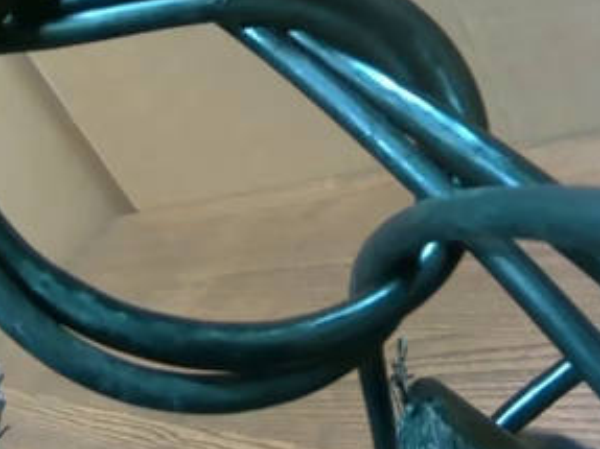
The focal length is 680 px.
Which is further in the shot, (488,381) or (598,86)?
(598,86)

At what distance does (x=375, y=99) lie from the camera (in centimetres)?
8.4

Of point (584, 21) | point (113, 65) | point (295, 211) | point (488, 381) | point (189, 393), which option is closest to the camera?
point (189, 393)

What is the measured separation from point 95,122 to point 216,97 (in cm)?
27.5

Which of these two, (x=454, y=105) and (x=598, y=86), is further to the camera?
(x=598, y=86)

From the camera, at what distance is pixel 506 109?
0.704m

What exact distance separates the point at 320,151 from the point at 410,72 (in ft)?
2.540

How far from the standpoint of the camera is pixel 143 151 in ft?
3.394

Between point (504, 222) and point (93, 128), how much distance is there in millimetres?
1068

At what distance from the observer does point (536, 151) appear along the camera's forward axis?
0.702 meters

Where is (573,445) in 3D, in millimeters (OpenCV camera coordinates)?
(160, 130, 442)

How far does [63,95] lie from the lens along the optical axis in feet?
3.431

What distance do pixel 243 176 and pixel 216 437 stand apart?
0.439m

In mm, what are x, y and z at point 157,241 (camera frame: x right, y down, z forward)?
(-214, 25, 1007)

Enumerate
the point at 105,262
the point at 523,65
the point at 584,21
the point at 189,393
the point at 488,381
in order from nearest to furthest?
the point at 189,393 < the point at 488,381 < the point at 584,21 < the point at 523,65 < the point at 105,262

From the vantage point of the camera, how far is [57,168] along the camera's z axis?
3.636 feet

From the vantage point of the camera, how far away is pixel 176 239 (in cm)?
98.2

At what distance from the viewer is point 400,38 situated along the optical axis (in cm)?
8.4

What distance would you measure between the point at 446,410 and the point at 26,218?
1083 mm

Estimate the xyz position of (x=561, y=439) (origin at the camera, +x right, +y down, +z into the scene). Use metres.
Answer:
(0.155, 0.129, 0.450)

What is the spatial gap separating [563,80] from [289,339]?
2.121ft

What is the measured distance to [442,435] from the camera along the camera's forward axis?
86 mm

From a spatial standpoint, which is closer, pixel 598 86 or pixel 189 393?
pixel 189 393
